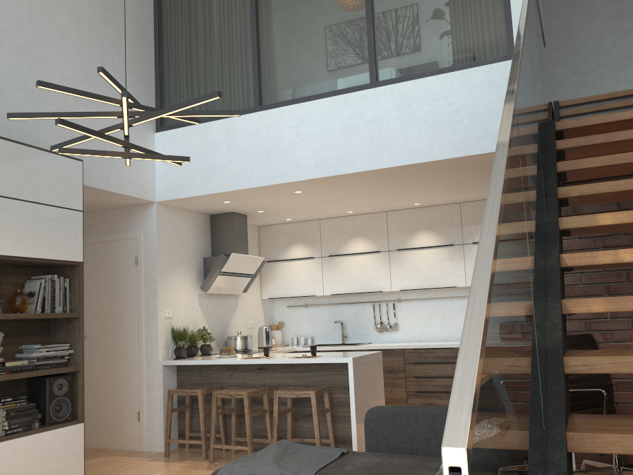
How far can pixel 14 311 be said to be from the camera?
4177 mm

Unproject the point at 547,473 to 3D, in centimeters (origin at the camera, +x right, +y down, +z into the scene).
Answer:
(56, 57, 148)

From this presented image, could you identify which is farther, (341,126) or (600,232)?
(341,126)

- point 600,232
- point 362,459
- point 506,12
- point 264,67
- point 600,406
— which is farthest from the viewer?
point 264,67

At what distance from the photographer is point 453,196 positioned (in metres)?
6.52

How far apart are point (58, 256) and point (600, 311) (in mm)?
3660

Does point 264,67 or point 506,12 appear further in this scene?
point 264,67

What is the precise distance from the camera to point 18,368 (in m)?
4.03

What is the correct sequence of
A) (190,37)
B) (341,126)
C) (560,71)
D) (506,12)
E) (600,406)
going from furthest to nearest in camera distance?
(560,71) > (190,37) > (341,126) > (506,12) > (600,406)

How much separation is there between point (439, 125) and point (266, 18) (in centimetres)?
204

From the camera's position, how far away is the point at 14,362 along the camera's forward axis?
4034 millimetres

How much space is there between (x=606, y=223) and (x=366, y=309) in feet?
16.9

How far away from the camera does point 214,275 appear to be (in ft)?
21.2

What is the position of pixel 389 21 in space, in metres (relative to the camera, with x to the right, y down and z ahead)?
(0.62, -1.85, 5.27)

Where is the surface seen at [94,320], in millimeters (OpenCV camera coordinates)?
(-2267, 841, 6197)

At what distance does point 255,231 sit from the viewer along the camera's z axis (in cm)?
784

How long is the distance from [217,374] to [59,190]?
2.33 metres

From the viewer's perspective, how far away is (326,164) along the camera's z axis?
17.5 feet

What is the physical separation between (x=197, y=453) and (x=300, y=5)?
13.9ft

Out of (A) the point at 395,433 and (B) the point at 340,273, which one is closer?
(A) the point at 395,433

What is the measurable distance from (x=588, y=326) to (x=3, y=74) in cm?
464

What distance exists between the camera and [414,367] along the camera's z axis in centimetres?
666

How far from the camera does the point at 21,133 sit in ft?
15.2
